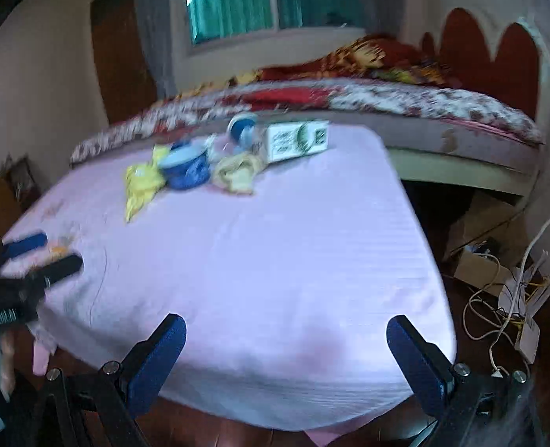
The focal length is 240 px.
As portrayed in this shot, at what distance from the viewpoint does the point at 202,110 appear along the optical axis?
0.65 meters

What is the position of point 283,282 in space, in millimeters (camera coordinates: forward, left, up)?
(184, -7, -46)

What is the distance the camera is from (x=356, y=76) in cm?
116.9

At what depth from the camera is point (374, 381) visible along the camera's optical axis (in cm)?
12.0

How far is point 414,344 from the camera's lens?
73 mm

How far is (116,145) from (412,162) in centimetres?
99.8

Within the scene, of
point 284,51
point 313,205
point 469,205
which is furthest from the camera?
point 284,51

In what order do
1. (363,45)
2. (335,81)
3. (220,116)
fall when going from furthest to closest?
(363,45), (335,81), (220,116)

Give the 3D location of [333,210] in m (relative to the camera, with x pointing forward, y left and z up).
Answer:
(0.253, -0.062, 0.015)

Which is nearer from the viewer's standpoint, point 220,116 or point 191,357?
point 191,357

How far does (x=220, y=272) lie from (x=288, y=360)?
0.10 m

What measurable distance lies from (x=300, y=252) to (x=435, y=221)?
0.92m

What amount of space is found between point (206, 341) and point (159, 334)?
0.252 feet

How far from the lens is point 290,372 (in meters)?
0.13

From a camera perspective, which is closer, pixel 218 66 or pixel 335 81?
pixel 335 81

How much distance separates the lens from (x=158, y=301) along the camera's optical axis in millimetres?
187

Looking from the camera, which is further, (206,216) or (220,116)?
(220,116)

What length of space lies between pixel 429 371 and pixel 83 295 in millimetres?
312

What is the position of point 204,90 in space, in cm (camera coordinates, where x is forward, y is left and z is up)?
(132.4, 44.9, 85.3)

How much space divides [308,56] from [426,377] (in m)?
2.14

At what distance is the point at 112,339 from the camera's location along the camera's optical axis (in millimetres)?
166

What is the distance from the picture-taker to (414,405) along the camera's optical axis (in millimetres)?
369

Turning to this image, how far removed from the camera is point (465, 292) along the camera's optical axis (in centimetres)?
57.5
